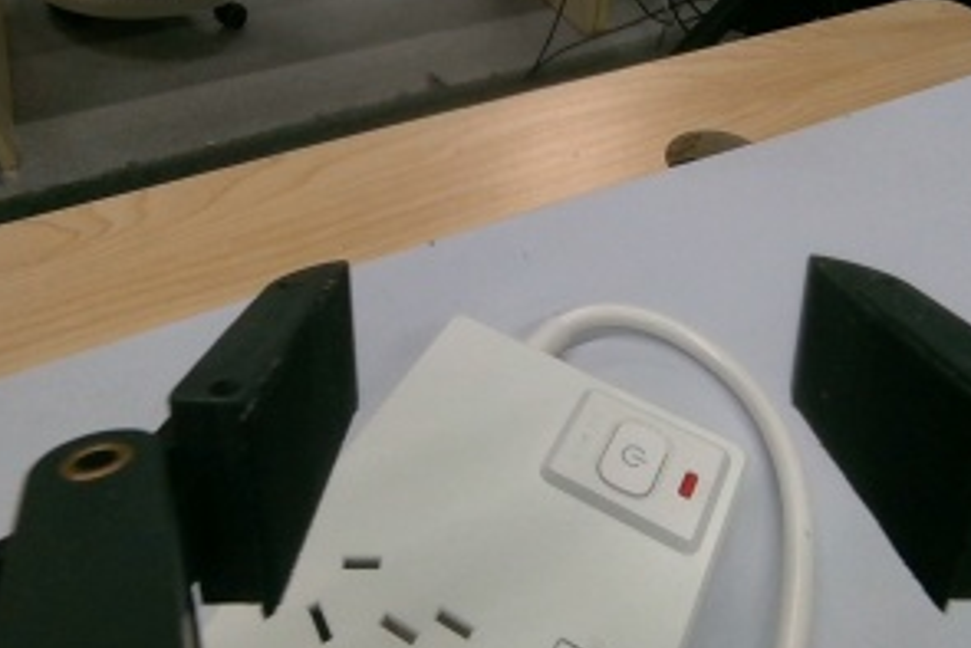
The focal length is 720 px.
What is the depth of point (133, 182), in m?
1.221
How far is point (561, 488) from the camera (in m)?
0.164
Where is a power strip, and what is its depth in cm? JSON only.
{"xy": [518, 537], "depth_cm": 15.6}
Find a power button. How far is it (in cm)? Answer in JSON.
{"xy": [633, 458], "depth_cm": 16.7}
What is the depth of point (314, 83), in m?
1.443
